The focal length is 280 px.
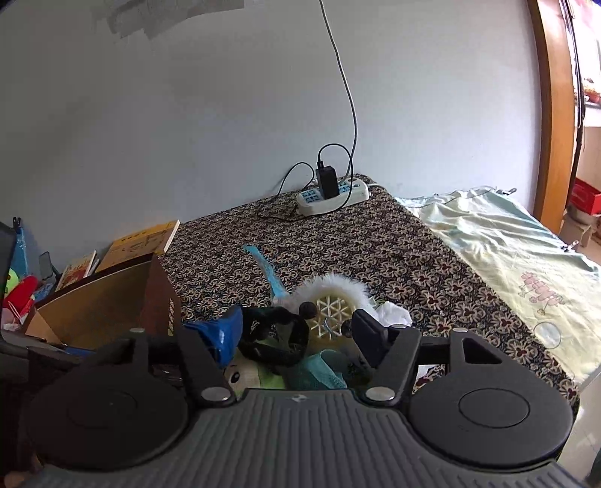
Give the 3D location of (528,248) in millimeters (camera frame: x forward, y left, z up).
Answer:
(555, -594, -10)

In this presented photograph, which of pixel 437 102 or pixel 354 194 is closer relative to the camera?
pixel 354 194

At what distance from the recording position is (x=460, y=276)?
38.6 centimetres

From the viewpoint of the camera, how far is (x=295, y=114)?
68.3 centimetres

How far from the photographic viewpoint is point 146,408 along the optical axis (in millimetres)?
45

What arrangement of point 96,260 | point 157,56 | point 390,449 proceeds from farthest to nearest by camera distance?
1. point 96,260
2. point 157,56
3. point 390,449

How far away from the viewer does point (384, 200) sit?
24.81 inches

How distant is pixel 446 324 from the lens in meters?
0.322

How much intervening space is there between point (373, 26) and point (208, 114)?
51.5 cm

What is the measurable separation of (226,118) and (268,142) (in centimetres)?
13.0

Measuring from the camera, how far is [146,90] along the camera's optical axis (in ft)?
1.842

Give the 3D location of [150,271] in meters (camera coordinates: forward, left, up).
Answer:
(0.356, 0.214, -0.038)

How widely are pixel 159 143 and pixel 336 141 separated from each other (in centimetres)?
48.4

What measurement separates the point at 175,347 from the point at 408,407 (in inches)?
2.74

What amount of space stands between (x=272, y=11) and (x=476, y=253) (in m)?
0.795

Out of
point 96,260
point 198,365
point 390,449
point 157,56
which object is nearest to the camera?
point 390,449

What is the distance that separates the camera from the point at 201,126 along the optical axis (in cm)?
64.8

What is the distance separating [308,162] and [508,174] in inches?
33.65

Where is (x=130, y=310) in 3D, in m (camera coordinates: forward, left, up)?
(0.373, 0.269, -0.104)

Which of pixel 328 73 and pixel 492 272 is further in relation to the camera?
pixel 328 73

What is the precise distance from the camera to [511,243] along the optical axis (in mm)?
587

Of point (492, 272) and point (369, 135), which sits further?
point (369, 135)

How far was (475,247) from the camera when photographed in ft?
1.996
